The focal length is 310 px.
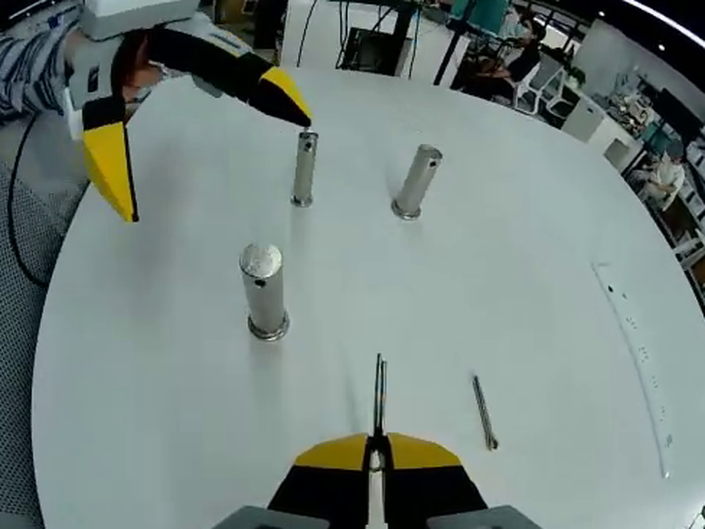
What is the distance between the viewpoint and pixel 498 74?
1.723m

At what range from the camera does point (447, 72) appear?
171.3 cm

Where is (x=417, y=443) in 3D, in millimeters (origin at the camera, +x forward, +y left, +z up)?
(93, -23, -63)

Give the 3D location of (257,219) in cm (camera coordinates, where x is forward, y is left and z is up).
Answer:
(23.0, 7.4, 3.6)

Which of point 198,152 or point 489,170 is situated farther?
point 489,170

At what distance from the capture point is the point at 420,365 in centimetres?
18.6

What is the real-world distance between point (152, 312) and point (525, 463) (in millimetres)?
276

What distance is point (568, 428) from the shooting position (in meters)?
0.173

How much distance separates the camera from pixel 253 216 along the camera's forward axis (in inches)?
9.10

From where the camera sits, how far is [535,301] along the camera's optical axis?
0.789ft

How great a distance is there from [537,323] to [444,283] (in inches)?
3.73

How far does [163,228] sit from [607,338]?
0.440m

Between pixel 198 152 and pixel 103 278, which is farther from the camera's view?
pixel 198 152

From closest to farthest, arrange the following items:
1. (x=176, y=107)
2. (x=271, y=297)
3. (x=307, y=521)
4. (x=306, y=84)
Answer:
(x=307, y=521), (x=271, y=297), (x=176, y=107), (x=306, y=84)

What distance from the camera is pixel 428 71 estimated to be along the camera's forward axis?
1644mm

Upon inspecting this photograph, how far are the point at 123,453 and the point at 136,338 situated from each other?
0.245 feet

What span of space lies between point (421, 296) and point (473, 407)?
8.8 cm

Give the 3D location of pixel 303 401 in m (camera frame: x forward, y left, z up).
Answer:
(0.159, 0.028, -0.077)

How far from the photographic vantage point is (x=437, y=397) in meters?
0.175

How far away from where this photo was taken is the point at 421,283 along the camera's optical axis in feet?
0.736

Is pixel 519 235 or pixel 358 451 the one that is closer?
pixel 358 451

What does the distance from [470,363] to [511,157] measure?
354 millimetres

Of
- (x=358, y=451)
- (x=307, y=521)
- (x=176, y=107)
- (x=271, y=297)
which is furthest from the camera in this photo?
(x=176, y=107)
